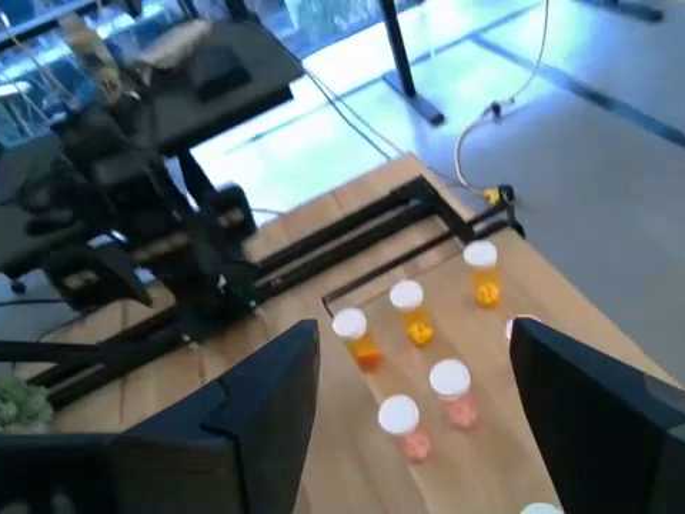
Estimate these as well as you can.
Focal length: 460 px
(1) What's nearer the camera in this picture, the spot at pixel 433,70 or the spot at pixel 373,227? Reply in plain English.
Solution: Of the spot at pixel 433,70 and the spot at pixel 373,227, nearest the camera position is the spot at pixel 373,227.
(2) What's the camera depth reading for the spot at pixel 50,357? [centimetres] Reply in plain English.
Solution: The spot at pixel 50,357 lies at roughly 64.3 centimetres from the camera.
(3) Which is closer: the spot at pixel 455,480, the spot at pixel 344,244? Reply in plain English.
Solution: Of the spot at pixel 455,480 and the spot at pixel 344,244, the camera is closer to the spot at pixel 455,480.
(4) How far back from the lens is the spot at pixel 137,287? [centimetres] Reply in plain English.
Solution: From the viewpoint of this photo, the spot at pixel 137,287 is 45.9 centimetres away.
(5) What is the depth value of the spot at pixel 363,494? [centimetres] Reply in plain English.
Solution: The range from the camera to the spot at pixel 363,494 is 47.3 centimetres.
